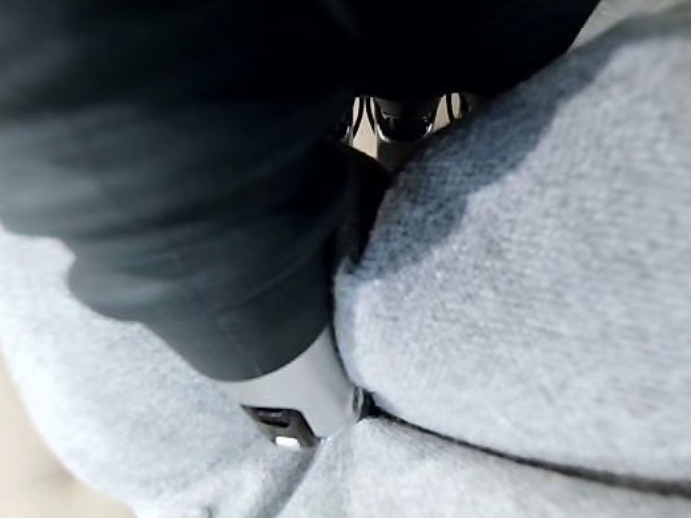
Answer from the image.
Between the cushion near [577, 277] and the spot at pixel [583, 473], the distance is 3.7 cm.
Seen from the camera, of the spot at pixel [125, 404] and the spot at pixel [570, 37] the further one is the spot at pixel [125, 404].
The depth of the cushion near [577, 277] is 5.8 cm.
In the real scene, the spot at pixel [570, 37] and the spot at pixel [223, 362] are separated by 8.6 cm, point to point.
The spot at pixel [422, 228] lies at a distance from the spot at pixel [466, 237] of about 0.8 cm.
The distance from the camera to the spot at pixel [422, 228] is 7.3 cm.
